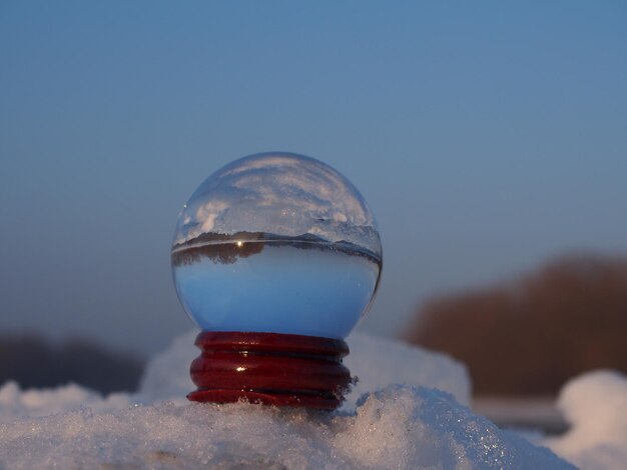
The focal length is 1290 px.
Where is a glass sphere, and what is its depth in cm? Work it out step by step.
Pixel: (277, 250)
Endpoints: (173, 244), (380, 254)
Apparent span = √((380 - 173)² + (254 - 244)²) = 207 px
Real span ≈ 6.1 cm
Depth = focal length × real span / apparent span = 1290 × 6.1 / 207 = 38.0 cm
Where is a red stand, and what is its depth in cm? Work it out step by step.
Pixel: (269, 369)
Endpoints: (191, 365), (350, 373)
Apparent span = √((350 - 191)² + (373 - 365)²) = 159 px
Real span ≈ 4.5 cm
Depth = focal length × real span / apparent span = 1290 × 4.5 / 159 = 36.5 cm
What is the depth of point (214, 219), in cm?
38.0
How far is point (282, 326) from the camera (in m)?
0.376
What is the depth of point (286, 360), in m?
0.368
